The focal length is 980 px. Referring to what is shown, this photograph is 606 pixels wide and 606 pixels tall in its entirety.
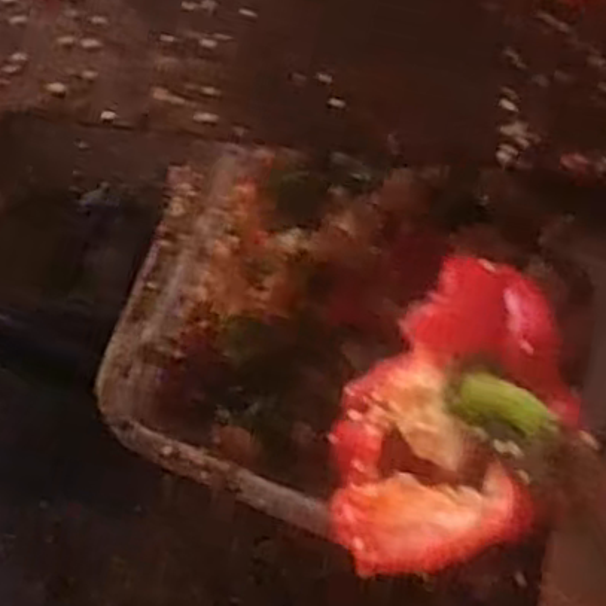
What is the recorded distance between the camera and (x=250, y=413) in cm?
70.9

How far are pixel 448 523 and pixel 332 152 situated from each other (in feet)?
1.315

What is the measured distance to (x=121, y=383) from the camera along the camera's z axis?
24.30 inches

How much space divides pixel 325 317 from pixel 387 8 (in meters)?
0.236

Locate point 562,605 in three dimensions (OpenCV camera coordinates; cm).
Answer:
(9.9, 11.5, 38.6)

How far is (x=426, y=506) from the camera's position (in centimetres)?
40.1

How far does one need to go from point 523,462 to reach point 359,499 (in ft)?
0.245

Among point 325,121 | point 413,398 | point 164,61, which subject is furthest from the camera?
point 325,121

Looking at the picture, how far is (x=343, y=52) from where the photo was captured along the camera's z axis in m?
0.728

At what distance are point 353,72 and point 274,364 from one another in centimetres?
22.8

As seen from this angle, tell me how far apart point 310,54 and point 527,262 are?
0.224 m

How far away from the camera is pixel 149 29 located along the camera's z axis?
545mm

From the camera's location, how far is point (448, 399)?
40.2 centimetres

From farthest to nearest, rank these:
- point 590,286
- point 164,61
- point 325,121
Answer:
point 325,121 → point 590,286 → point 164,61

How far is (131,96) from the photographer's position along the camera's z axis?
0.549 meters

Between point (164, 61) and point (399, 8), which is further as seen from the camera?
point (399, 8)

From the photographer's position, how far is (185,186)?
0.631 metres

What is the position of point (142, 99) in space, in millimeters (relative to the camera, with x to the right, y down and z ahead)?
(-92, -116, 549)

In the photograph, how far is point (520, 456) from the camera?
1.272ft

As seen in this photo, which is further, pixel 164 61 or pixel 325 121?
pixel 325 121

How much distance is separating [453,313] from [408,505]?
8.1cm

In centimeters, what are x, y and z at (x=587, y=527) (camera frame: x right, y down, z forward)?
(10.6, 8.3, 37.3)

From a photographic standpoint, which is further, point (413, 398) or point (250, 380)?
point (250, 380)
